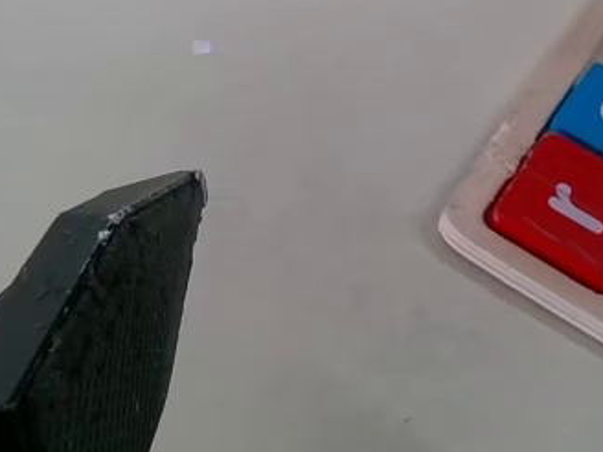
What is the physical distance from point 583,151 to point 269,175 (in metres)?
0.08

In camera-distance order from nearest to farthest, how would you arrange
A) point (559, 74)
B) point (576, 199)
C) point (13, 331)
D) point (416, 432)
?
point (13, 331) < point (416, 432) < point (576, 199) < point (559, 74)

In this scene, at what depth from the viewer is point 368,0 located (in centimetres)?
20.8

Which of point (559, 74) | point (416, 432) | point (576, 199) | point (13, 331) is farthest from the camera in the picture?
point (559, 74)

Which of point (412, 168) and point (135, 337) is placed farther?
point (412, 168)

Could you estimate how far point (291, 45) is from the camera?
0.20 metres

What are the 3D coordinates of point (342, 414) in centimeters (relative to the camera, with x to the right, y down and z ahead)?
(0.8, 3.5, 14.1)

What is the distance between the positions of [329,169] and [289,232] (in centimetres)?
2.0

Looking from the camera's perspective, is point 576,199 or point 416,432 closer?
point 416,432

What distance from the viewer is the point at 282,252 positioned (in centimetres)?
16.0

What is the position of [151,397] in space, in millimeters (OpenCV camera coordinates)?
(-16, 19, 86)

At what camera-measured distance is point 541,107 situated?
0.597 ft

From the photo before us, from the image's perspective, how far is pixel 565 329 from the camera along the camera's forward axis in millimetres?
154

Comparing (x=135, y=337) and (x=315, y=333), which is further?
(x=315, y=333)

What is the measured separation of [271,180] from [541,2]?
0.362ft

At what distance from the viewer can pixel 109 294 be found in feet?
0.25

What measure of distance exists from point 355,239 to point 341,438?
0.04 meters

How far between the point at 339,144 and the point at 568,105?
60 mm

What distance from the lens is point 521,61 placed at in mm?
200

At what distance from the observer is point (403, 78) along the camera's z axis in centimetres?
19.2

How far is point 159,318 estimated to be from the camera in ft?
0.29

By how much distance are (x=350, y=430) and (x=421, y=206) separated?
0.182 feet

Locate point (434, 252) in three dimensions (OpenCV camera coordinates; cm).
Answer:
(3.0, 0.6, 16.3)
